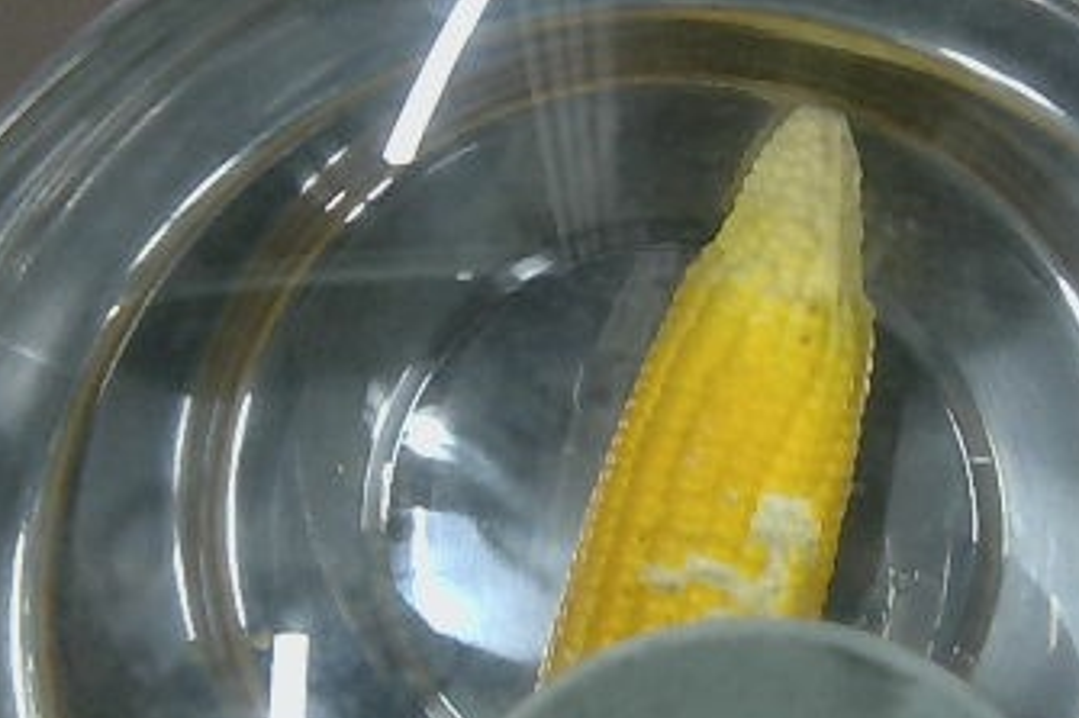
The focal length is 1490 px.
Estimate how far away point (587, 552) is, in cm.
27.0
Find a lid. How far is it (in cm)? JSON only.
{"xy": [201, 436], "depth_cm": 27.4}
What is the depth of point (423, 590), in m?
0.31
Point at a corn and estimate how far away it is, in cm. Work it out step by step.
Location: (723, 484)
Endpoints: (639, 380), (855, 442)
Size in the image = sqrt((855 - 639)^2 + (442 - 380)^2) = 225 px
Real size ≈ 4.0 cm
Distance from the camera = focal length * real size / size in the image = 1490 * 4.0 / 225 = 26.5 cm
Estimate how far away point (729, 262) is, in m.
0.27
